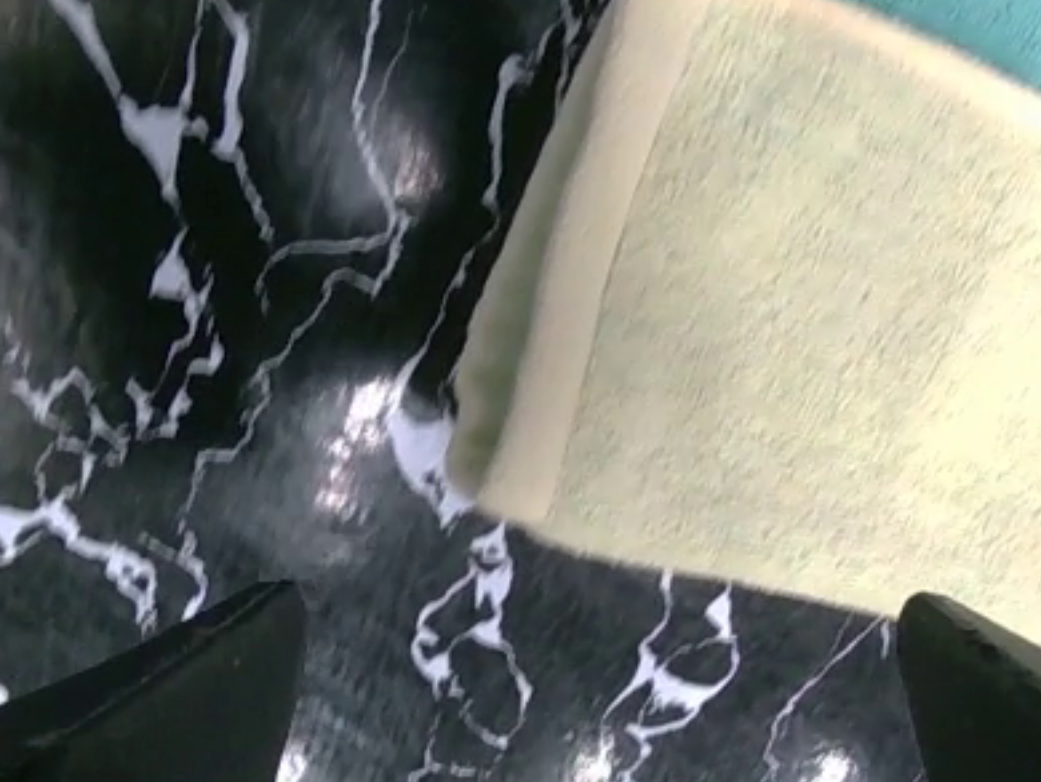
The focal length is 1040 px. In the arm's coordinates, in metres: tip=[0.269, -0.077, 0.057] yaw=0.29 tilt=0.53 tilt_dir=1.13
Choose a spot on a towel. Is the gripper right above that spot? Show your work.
Towel: at (858, 326)
Where the gripper would land: (515, 481)
Gap right in the picture ≈ 0.070 m
Gap up in the picture ≈ 0.021 m
Picture right, in the arm's axes = (cos(yaw), sin(yaw)) = (cos(0.29), sin(0.29)) = (0.958, 0.286)
Picture up, in the arm's axes = (-sin(yaw), cos(yaw)) = (-0.286, 0.958)
Move = gap right * picture right + gap up * picture up = 0.070 * (0.958, 0.286) + 0.021 * (-0.286, 0.958) = (0.061, 0.040) m
Target = tip + move = (0.269, -0.077) + (0.061, 0.040) = (0.330, -0.037) m
Distance to move = sqrt(0.061^2 + 0.040^2) = 0.073 m
Lined up (within 0.02 m)? 0.073 >= 0.02, so no
